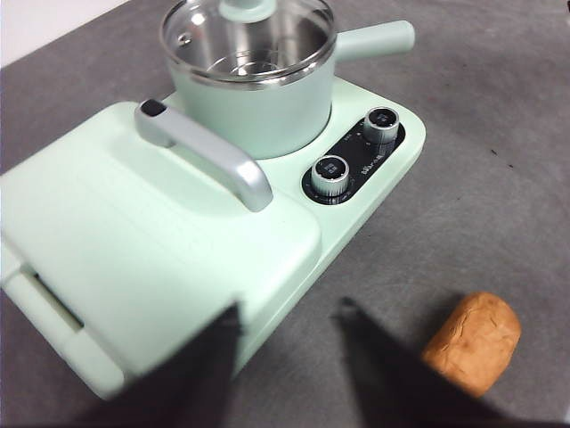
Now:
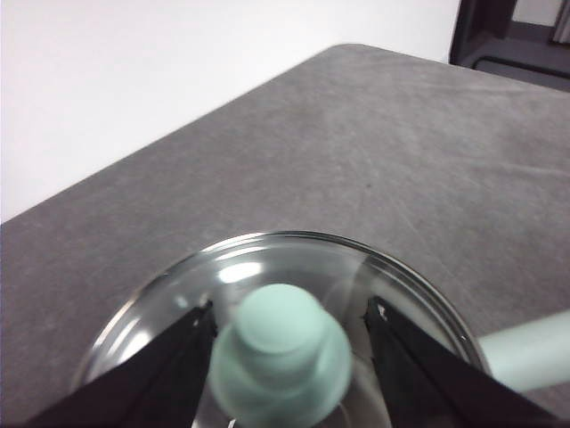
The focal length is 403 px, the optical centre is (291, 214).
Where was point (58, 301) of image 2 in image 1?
[115, 75]
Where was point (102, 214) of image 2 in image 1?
[132, 29]
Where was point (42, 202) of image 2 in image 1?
[87, 24]
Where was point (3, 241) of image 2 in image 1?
[66, 46]
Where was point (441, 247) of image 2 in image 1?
hidden
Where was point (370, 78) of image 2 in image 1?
out of view
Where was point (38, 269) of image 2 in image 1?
[97, 60]
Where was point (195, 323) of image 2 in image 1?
on the gripper
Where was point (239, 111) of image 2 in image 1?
out of view
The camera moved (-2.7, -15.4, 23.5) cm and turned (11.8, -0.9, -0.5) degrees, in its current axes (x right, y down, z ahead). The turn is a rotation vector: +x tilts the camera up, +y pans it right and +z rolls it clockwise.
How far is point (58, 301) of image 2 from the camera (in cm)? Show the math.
Match in image 1: (115, 75)
Lens distortion: small
Corrected for the turn = (115, 75) rotated by (-11.8, 0.9, 0.5) degrees = (131, 162)
Disparity in y = 162 - 301 = -139 px
Pixels from centre = 162 - 214 = -52 px
Depth = (focal length * move down - pixels from centre * move ahead) / disparity = (403 * (-15.4) - (-52) * 23.5) / (-139) = (-6206.2 - (-1222)) / (-139) = -4984.2 / (-139) = 35.9 cm
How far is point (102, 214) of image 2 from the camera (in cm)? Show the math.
Match in image 1: (132, 29)
Lens distortion: small
Corrected for the turn = (132, 29) rotated by (-11.8, 0.9, 0.5) degrees = (151, 122)
Disparity in y = 122 - 214 = -92 px
Pixels from centre = 122 - 214 = -92 px
Depth = (focal length * move down - pixels from centre * move ahead) / disparity = (403 * (-15.4) - (-92) * 23.5) / (-92) = (-6206.2 - (-2162)) / (-92) = -4044.2 / (-92) = 44.0 cm
